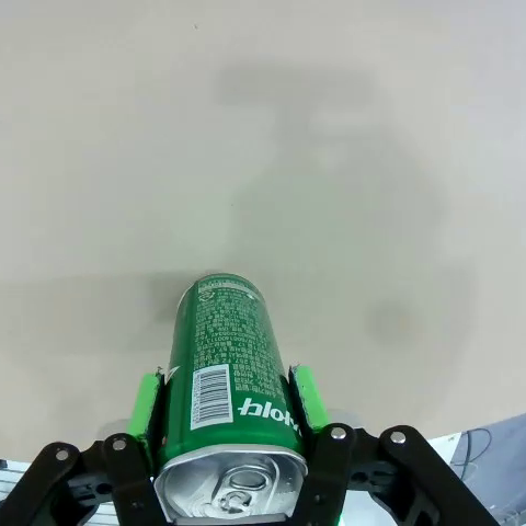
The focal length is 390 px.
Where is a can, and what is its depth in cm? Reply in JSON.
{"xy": [231, 459], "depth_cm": 10.5}
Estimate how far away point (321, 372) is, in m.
0.252
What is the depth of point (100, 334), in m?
0.233
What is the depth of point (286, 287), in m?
0.228
